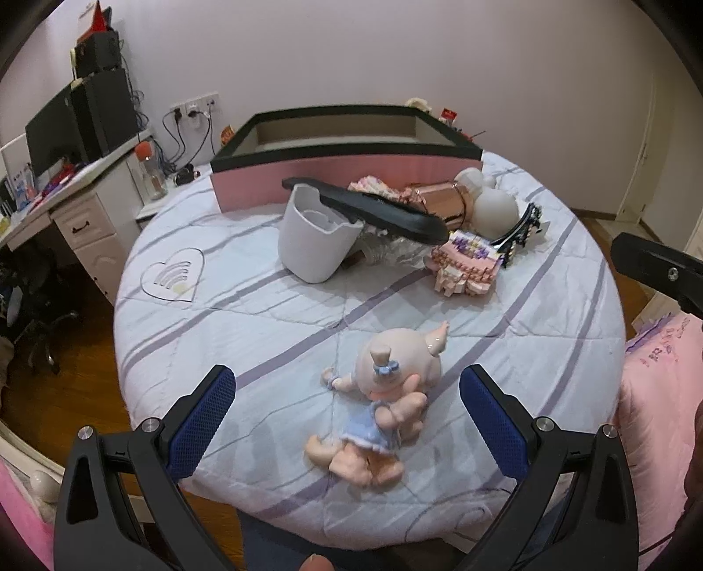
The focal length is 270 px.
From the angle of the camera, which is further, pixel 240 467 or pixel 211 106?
pixel 211 106

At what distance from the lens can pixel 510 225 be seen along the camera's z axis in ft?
0.66

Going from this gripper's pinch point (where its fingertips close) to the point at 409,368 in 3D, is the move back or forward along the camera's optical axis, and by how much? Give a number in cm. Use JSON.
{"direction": "back", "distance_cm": 2.4}

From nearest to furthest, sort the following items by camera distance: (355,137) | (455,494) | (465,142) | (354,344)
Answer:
(455,494) → (354,344) → (465,142) → (355,137)

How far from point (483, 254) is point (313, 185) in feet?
0.47

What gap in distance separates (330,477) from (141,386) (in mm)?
133

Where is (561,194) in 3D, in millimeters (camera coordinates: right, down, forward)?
(1700, -737, 1519)

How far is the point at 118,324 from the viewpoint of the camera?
0.17 m

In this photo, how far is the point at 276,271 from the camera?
0.20 m

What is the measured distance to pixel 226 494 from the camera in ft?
0.33

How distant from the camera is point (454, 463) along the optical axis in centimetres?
10.5

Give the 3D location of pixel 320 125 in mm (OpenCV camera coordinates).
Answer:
(-42, -279, 401)

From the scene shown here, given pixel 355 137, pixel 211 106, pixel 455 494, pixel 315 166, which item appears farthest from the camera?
pixel 211 106

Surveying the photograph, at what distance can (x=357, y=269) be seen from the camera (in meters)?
0.20

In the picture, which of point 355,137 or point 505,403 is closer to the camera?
point 505,403

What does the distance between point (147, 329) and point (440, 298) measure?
0.699 ft

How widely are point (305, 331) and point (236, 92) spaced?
124.6 cm

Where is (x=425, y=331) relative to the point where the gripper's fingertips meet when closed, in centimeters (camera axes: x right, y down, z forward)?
(4.9, -0.9, 2.8)

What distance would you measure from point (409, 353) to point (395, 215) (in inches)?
3.25

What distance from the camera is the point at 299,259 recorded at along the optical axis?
17.9 centimetres

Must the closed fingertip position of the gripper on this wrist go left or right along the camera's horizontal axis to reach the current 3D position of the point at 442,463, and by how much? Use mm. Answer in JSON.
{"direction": "right", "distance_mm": 48}

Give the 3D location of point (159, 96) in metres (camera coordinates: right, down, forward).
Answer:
(-0.859, -0.891, 0.789)

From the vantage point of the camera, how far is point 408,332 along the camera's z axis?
0.393 ft

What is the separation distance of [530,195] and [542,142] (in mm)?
1594

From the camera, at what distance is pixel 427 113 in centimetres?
35.1

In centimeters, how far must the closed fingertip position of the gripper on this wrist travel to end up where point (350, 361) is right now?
1.8

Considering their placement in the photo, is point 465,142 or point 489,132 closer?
point 465,142
